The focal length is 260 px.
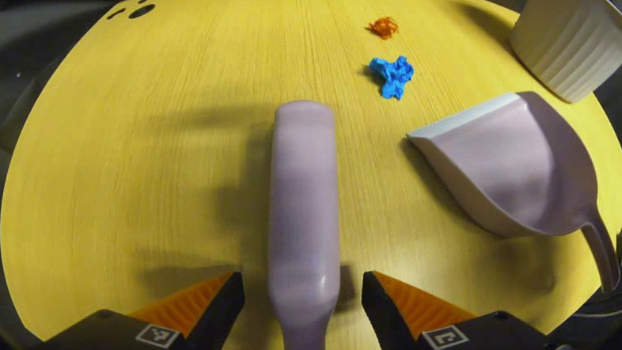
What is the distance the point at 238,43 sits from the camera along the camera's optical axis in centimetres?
23.8

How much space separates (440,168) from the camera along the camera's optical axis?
18.3cm

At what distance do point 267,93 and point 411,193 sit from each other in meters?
0.16

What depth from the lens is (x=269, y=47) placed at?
236mm

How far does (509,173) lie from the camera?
0.19 m

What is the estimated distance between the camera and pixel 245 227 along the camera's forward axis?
0.556 feet

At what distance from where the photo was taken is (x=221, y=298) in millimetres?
108

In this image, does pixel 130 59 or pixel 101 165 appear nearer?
pixel 101 165

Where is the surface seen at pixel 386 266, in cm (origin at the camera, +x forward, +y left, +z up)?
(16.5, -5.4, -7.4)

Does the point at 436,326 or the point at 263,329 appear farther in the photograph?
the point at 263,329

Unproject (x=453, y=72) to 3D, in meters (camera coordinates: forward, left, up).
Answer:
(0.241, -0.169, 0.134)

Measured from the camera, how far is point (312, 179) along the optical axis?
0.416ft

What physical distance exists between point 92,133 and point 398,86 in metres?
0.32

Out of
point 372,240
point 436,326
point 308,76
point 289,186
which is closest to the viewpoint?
point 436,326

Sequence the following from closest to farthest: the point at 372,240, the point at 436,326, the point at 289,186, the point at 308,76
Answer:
the point at 436,326
the point at 289,186
the point at 372,240
the point at 308,76

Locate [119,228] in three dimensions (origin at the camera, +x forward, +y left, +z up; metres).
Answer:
(0.160, 0.156, -0.053)

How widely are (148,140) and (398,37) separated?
12.08 inches

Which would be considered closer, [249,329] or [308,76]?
[249,329]

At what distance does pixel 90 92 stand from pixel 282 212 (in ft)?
1.00

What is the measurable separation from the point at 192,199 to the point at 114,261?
9.7 cm

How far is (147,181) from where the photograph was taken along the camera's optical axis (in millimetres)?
176

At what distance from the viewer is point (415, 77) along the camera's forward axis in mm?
232

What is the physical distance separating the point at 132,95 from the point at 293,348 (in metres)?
0.29
